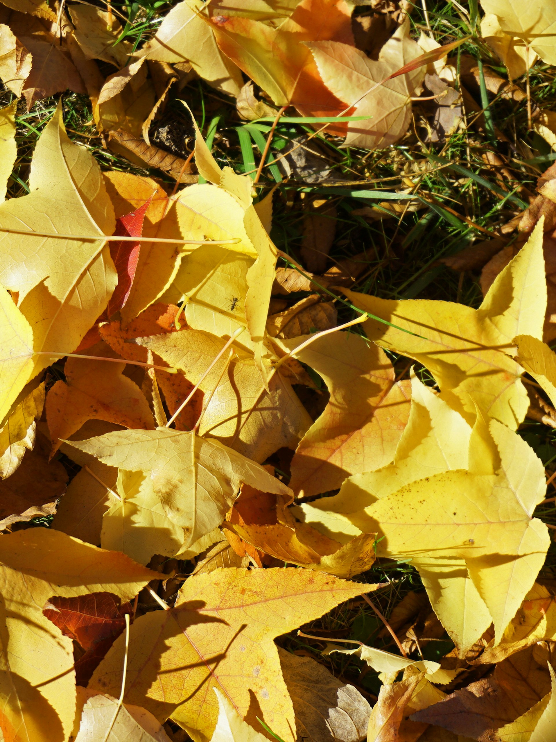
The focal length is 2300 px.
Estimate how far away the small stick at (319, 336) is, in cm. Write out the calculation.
Endpoints: (275, 363), (367, 313)
Physical size ≈ 4.8 cm
Size in the image = sqrt((367 - 275)^2 + (363 - 313)^2) = 105 px
Depth = focal length * physical size / size in the image = 2300 * 4.8 / 105 = 105.1 cm
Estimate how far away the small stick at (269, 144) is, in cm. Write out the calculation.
Endpoints: (284, 105), (252, 183)
Physical size ≈ 3.9 cm
Size in the image = sqrt((284 - 252)^2 + (183 - 105)^2) = 84 px
Depth = focal length * physical size / size in the image = 2300 * 3.9 / 84 = 106.8 cm
